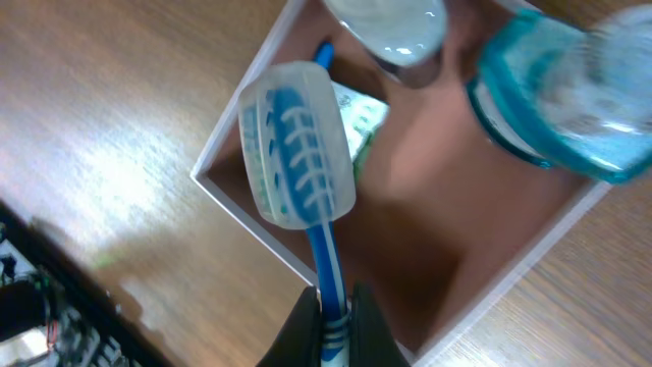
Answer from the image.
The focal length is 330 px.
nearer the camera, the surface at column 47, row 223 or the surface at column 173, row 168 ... the surface at column 173, row 168
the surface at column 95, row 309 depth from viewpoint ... 39.9 cm
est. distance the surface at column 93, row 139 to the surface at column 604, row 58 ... 45.1 cm
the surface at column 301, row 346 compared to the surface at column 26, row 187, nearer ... the surface at column 301, row 346
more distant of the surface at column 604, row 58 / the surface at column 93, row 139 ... the surface at column 93, row 139
